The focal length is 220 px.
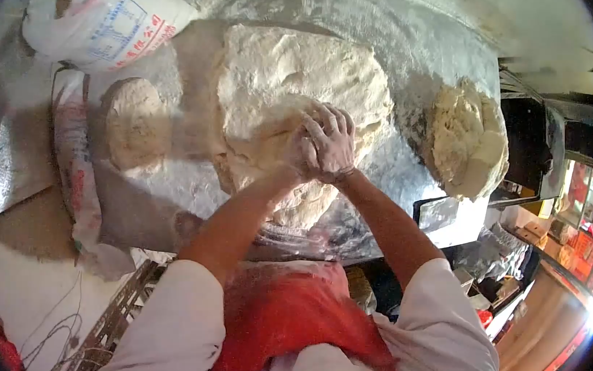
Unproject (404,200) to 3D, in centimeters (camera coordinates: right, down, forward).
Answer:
(29.9, 4.3, 56.8)

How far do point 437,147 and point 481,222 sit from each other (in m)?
0.450

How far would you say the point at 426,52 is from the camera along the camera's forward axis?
0.458 m

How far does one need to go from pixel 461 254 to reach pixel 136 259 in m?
2.228

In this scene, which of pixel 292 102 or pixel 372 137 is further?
pixel 372 137

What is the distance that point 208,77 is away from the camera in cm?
43.8

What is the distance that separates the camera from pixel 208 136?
470 millimetres

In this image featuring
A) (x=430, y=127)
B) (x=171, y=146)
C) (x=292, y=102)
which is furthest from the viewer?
(x=430, y=127)

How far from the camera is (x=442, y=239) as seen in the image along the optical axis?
0.622m

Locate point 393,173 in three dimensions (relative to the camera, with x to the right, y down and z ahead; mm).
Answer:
(255, -31, 546)

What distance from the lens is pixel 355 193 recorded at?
0.396 metres

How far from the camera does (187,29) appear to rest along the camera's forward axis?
39.4 centimetres

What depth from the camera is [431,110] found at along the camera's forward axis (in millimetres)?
506

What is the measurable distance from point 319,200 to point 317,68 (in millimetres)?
285

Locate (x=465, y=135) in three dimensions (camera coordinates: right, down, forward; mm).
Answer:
(451, -127, 456)

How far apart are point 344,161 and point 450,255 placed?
169.7 cm

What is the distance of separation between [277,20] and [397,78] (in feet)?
1.071

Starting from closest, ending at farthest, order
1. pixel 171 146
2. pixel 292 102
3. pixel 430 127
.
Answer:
pixel 292 102 < pixel 171 146 < pixel 430 127

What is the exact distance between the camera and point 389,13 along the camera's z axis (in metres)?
0.423

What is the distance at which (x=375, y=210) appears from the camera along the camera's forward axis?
36.6 cm

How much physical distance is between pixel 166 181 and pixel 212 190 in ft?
0.421

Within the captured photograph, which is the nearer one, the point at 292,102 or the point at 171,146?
the point at 292,102
